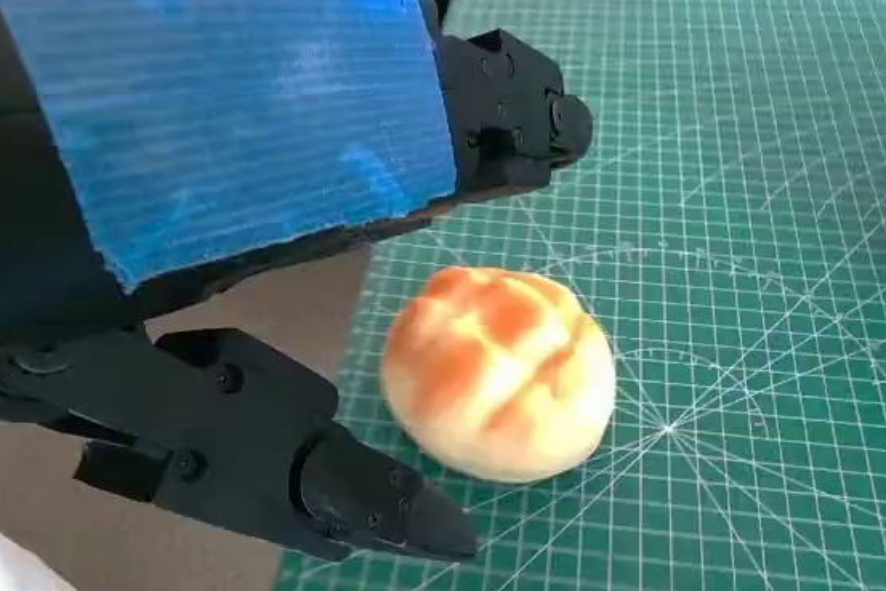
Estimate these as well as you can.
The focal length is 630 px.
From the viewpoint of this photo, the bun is 180 millimetres away.
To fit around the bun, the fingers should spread 72 millimetres.
